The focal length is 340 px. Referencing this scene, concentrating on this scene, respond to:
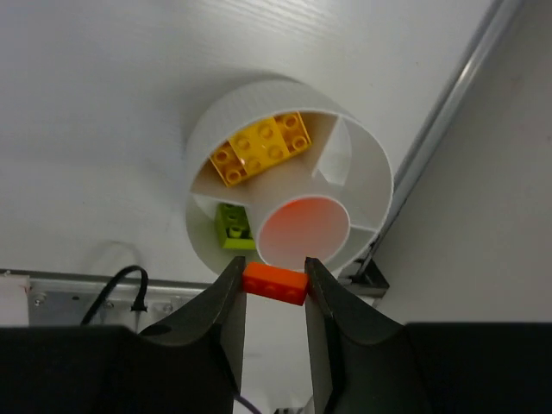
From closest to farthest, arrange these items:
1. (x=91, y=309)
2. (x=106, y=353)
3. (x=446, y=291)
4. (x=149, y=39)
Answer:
(x=106, y=353)
(x=149, y=39)
(x=91, y=309)
(x=446, y=291)

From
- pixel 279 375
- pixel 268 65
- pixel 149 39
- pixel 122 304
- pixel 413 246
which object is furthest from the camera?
pixel 279 375

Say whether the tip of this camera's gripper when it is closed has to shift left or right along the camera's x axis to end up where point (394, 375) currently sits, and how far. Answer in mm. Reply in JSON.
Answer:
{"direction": "right", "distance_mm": 16}

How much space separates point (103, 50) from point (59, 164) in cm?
9.8

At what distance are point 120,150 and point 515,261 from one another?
359 mm

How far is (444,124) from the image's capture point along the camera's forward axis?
1.172ft

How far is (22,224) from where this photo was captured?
0.950 ft

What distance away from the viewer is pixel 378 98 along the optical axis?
1.000ft

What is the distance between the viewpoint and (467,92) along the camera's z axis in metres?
0.334

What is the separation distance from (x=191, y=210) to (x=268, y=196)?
61 millimetres

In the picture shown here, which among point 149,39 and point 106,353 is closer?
point 106,353

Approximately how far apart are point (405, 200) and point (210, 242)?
278mm

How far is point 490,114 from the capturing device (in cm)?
34.1

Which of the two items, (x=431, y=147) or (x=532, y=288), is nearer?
(x=532, y=288)

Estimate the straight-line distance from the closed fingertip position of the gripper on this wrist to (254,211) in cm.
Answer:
7.1

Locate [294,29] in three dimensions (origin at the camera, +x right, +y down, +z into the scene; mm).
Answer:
(9, -138, 256)

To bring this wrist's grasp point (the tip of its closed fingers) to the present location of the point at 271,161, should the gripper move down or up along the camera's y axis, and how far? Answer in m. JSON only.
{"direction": "up", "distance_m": 0.054}

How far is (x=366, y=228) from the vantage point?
260 mm

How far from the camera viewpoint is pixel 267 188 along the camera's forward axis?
21.7 cm

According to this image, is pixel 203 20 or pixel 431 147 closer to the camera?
pixel 203 20

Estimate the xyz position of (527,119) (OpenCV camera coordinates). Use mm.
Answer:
(225, -85, 308)

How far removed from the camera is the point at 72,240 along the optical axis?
310 mm

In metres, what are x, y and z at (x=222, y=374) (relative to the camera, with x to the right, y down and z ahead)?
(-0.013, 0.035, 0.072)

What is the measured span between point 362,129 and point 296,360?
1.312ft

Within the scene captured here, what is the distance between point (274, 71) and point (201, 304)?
226 millimetres

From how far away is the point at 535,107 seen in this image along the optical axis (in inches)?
11.91

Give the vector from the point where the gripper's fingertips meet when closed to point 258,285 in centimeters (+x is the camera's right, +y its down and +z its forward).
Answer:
(-0.6, 0.5, -2.8)
